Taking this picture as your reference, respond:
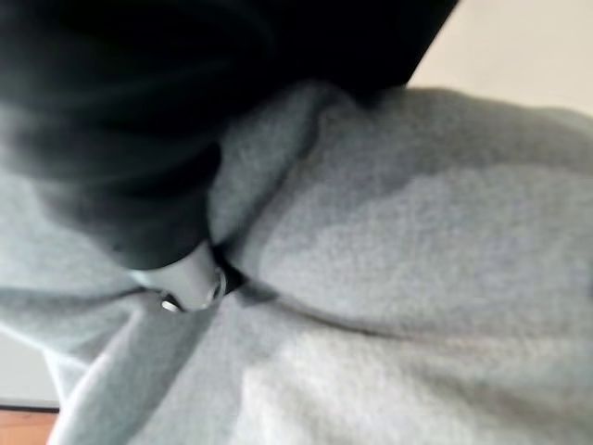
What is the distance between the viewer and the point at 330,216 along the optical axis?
3.11 inches

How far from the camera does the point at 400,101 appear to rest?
0.078 m

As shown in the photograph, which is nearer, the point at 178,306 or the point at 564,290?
the point at 564,290

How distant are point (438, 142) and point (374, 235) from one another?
0.091 feet

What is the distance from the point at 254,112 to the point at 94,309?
8.4 cm

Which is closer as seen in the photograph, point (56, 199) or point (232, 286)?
point (56, 199)

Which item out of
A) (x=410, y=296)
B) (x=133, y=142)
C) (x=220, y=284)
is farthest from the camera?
(x=220, y=284)

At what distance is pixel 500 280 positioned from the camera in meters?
0.070

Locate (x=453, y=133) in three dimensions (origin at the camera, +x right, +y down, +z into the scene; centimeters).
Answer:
(4.3, -2.6, 7.4)

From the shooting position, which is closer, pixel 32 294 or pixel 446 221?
pixel 446 221

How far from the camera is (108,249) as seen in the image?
7.6cm

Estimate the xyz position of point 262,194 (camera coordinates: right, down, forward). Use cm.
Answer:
(-0.5, -1.1, 7.9)

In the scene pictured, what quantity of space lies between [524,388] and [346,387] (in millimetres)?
42

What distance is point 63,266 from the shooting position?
90 millimetres

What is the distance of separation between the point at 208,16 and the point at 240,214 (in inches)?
1.78

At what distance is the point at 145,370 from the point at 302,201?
0.276 ft

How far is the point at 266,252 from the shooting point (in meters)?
0.082

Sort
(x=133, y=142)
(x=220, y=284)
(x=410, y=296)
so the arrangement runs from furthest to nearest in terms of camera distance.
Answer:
(x=220, y=284) > (x=410, y=296) > (x=133, y=142)

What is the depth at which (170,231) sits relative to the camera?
0.074m

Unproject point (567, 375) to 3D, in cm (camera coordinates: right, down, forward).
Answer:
(6.1, 3.0, 6.2)

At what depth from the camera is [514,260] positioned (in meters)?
0.070

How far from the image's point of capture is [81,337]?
10.3cm
